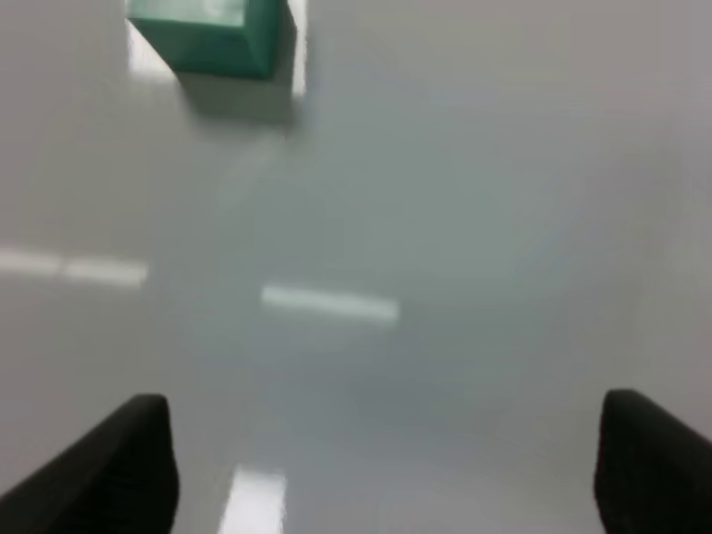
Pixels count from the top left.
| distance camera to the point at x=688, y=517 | 88 millimetres |
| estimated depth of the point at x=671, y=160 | 309 millimetres |
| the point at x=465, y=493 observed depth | 316 millimetres |
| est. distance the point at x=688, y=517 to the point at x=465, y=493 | 239 millimetres |
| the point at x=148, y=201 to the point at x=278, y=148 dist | 62 millimetres |
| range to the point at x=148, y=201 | 301 millimetres |
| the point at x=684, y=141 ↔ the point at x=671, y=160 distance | 10 millimetres |
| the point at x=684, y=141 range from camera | 309 millimetres |
